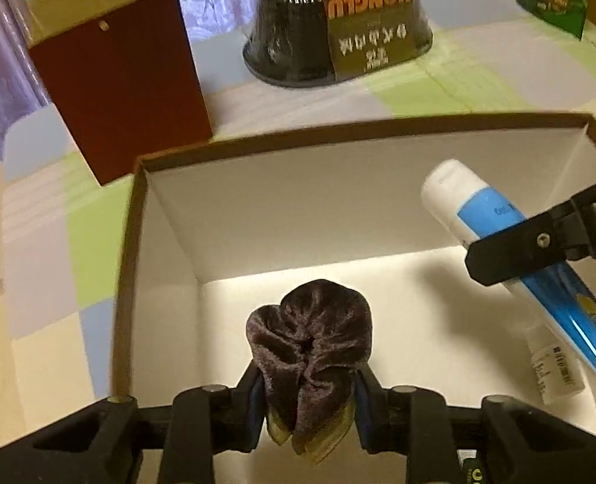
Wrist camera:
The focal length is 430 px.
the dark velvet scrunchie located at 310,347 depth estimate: 5.3 inches
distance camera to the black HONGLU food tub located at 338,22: 13.9 inches
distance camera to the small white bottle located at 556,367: 8.2 inches
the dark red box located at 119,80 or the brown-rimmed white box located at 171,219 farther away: the dark red box
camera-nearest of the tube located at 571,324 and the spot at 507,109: the tube located at 571,324
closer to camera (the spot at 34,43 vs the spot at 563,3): the spot at 34,43
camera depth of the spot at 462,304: 10.3 inches
